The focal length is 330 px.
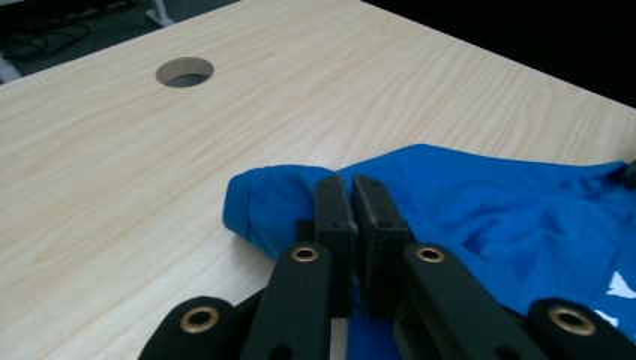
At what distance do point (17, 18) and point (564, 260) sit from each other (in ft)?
7.632

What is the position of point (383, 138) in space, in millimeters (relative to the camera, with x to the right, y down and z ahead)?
(50, -32, 249)

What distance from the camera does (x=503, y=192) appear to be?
0.210 m

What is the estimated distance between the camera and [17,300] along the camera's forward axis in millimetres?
159

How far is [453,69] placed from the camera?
0.319 meters

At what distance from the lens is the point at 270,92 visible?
10.94 inches

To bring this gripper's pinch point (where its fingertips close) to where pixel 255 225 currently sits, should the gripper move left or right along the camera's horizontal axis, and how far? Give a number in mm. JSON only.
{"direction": "left", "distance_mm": 40}

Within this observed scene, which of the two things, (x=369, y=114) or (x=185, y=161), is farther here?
(x=369, y=114)

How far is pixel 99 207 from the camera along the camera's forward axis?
7.68 inches

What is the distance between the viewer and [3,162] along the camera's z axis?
0.213 meters

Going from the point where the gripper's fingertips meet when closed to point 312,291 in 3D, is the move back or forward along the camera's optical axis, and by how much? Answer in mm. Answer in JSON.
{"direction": "back", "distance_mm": 53}

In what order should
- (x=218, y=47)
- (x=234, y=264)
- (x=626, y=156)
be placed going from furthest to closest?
(x=218, y=47)
(x=626, y=156)
(x=234, y=264)

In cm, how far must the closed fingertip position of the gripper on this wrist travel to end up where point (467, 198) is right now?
12.3

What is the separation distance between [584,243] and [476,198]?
63 millimetres

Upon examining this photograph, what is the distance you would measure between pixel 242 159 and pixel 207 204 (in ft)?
0.137

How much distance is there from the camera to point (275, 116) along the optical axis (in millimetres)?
258

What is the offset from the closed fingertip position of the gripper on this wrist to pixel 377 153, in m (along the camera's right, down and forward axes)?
(0.034, -0.027, 0.125)

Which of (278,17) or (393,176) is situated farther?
(278,17)

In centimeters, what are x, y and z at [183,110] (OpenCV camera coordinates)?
(-10.6, -5.5, 25.7)

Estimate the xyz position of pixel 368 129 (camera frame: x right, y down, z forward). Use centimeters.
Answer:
(3.9, -3.9, 25.4)

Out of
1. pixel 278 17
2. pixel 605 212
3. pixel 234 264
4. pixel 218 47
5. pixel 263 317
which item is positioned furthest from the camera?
pixel 278 17

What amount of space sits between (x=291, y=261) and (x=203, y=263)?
0.124m

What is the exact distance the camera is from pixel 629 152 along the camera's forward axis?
0.842 feet

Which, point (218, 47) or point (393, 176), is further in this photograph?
point (218, 47)

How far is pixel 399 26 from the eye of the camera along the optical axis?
1.222 feet

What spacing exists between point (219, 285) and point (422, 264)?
0.423ft

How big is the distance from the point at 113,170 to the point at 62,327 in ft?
0.326
